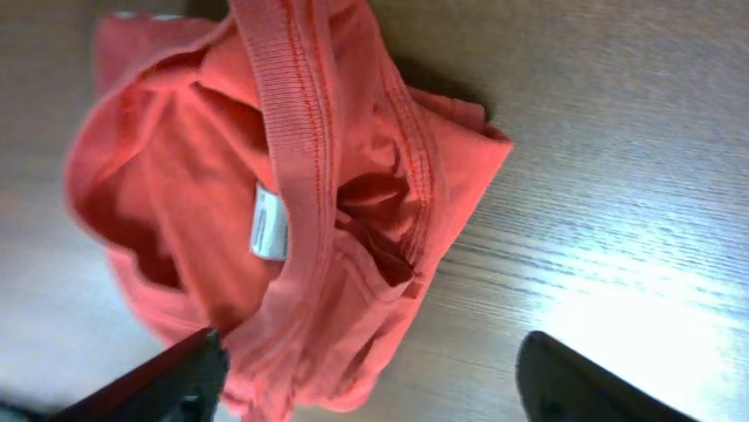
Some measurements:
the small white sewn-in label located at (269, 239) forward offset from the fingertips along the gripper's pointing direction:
7.1 centimetres.
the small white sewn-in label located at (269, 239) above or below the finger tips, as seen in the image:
Above.
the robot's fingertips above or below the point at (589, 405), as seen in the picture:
Above.
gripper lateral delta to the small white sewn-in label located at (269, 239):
4.4 centimetres left.
